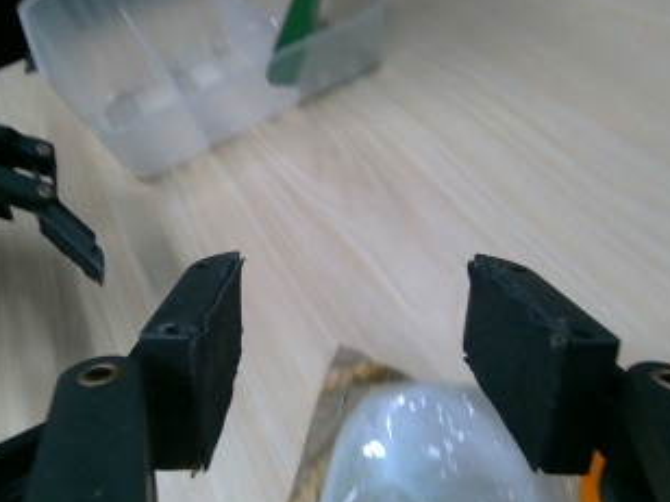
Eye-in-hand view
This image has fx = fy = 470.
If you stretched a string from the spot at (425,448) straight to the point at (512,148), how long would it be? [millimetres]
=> 205 mm
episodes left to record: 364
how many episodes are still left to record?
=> 364 episodes
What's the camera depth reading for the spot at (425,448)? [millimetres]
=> 163 mm
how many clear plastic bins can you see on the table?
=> just one
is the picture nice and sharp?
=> no, it's pretty soft and blurry, especially toward the back.
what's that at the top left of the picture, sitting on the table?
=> it's a clear plastic container with a divider in it.
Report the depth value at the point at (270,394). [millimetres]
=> 224 mm
